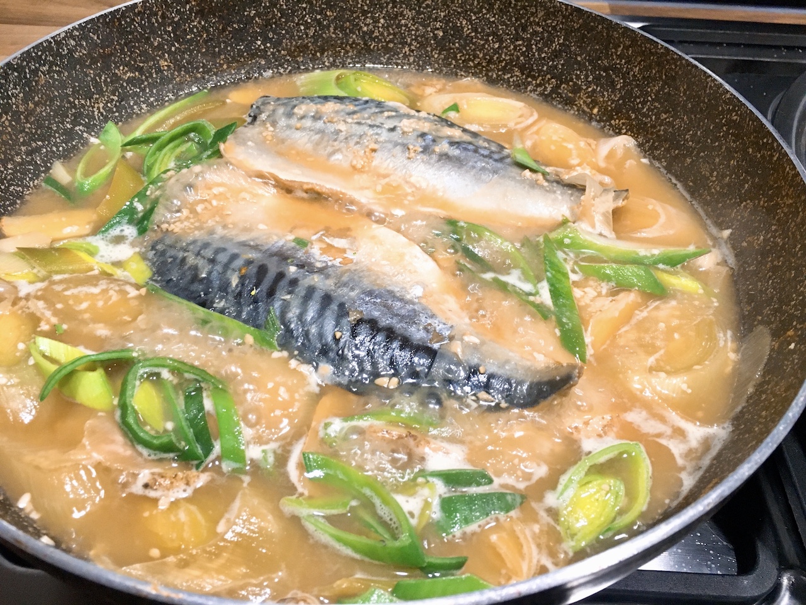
The camera sees the fish skin at pixel [344, 320] at a depth of 27.5 cm.
Depth comparison of pixel [448, 30] and the sliced green onion at pixel [621, 248]: the farther is pixel [448, 30].
From the look of it, pixel [327, 6] is 40.6 cm from the camera.
In this image, the depth of pixel [51, 55] is roughly 35.1 cm.
Measured from the camera, pixel [33, 100] is 35.2 cm away.
A straight line from the sliced green onion at pixel [621, 248] to the fish skin at pixel [344, 320] would be 12.5 cm long.
